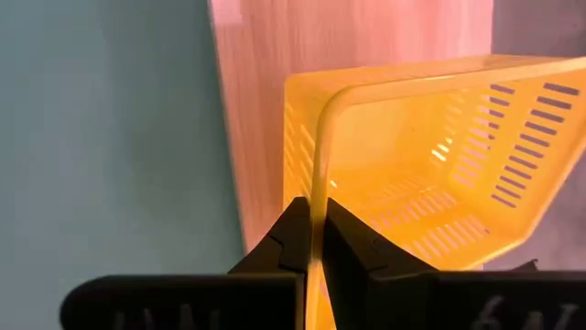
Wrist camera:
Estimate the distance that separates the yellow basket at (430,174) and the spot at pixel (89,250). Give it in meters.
0.223 m.
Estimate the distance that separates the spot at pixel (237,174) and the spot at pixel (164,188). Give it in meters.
0.055 m.
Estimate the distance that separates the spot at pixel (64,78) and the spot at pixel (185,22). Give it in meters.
0.073 m.
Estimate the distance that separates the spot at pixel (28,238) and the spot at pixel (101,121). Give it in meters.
0.076 m.
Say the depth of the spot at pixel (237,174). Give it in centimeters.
16.5 cm.
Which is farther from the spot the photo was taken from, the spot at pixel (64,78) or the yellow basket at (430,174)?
The yellow basket at (430,174).
